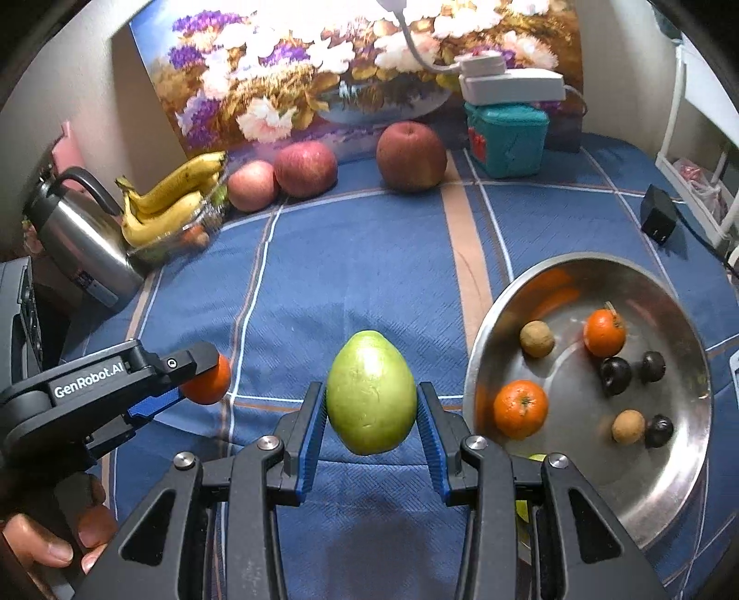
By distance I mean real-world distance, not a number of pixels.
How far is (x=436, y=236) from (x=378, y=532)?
241mm

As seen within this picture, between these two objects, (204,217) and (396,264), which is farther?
(204,217)

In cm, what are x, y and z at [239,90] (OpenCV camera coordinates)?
(-16.9, -29.8, 25.2)

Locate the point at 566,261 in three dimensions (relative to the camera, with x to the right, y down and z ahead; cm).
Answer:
(14.9, -4.2, 17.1)

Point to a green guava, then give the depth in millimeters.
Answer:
[371,405], 97 millimeters

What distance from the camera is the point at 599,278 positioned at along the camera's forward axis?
0.560 feet

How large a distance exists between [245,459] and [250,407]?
0.527 ft

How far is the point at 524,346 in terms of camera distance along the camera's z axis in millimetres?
174

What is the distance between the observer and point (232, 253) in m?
0.309

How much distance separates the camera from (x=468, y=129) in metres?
0.265

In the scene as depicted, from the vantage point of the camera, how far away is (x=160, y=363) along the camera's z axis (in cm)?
11.4

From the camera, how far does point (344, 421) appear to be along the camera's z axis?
100 mm

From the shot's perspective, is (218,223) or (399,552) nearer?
(399,552)

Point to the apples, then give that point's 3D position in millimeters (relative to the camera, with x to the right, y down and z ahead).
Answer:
[411,156], at (43, -158, 243)

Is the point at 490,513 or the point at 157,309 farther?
the point at 157,309

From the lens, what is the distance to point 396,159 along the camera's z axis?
0.249m

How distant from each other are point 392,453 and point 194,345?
14.3 cm

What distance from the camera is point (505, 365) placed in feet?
0.578

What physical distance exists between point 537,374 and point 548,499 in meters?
0.142
